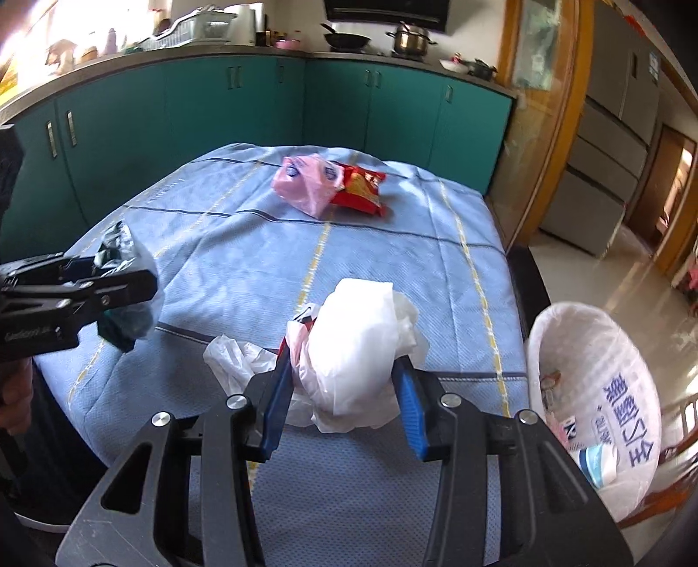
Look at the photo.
**Is there a red snack packet in view? Return JSON.**
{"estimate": true}

**Camera-to-crumpled white plastic bag at pixel (358, 344) range? Answer in centimetres. Return JSON.**
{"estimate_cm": 9.9}

**what is distance of the point at (232, 228) to the camera
Answer in centimetres. Return JSON.**
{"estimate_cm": 26.3}

**Based on this photo, what's the distance between the point at (565, 192) and the point at (186, 185)? Answer in centimetres. Return JSON.**
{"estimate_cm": 182.7}

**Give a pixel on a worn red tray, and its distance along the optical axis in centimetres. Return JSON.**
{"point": null, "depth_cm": null}

